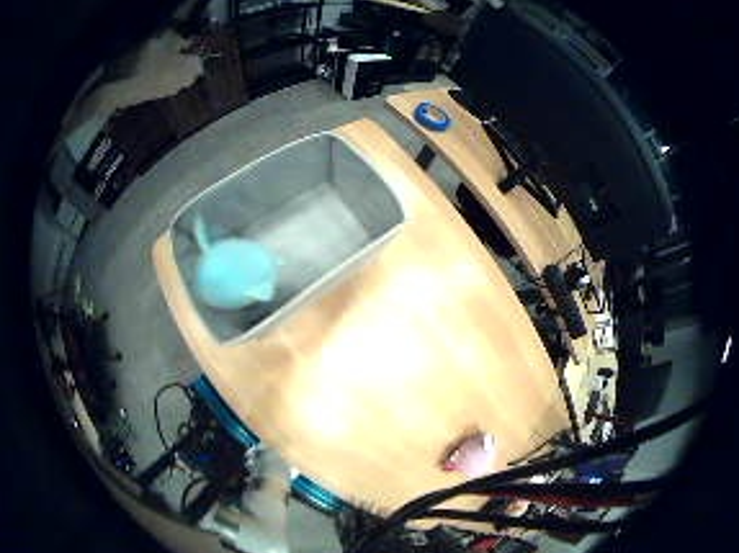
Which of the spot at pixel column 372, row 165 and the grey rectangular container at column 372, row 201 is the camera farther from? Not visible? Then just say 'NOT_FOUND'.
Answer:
grey rectangular container at column 372, row 201
